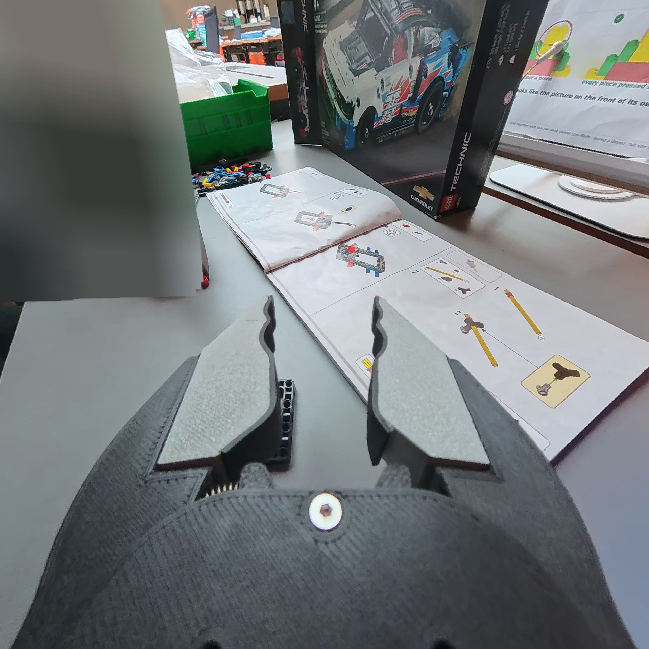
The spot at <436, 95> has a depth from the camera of 290 mm.
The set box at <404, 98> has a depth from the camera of 336 mm.
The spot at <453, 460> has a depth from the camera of 62 mm.
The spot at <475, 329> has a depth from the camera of 222 mm.
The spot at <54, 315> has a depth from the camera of 281 mm.
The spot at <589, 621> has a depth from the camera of 41 mm.
